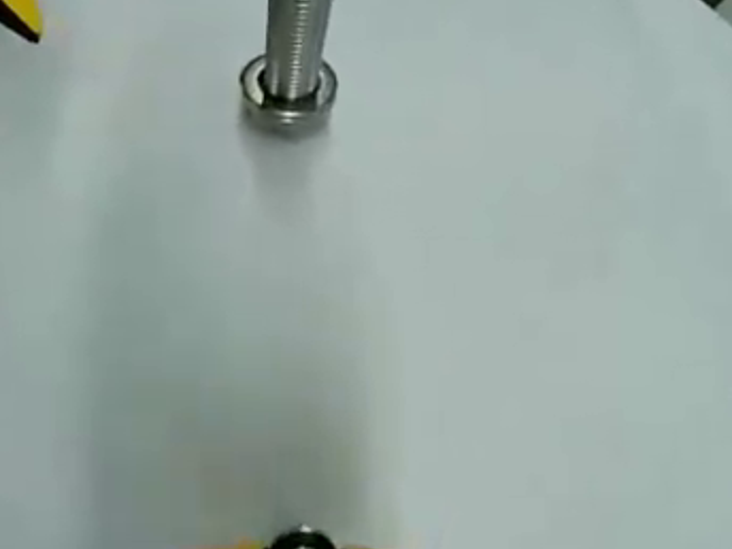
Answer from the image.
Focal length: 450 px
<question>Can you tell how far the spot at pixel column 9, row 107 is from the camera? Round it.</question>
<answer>approximately 15 cm</answer>
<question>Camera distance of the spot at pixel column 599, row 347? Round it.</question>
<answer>approximately 17 cm</answer>
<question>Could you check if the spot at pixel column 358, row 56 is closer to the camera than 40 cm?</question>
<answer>yes</answer>
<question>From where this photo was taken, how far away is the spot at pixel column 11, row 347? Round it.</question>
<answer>approximately 12 cm</answer>
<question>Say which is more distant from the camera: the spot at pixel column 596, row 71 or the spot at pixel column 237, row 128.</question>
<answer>the spot at pixel column 596, row 71</answer>
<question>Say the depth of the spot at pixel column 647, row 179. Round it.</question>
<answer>approximately 22 cm</answer>
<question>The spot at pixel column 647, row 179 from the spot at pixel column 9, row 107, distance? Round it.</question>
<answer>approximately 32 cm</answer>
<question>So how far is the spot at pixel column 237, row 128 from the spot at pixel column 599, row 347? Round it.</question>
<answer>approximately 17 cm</answer>
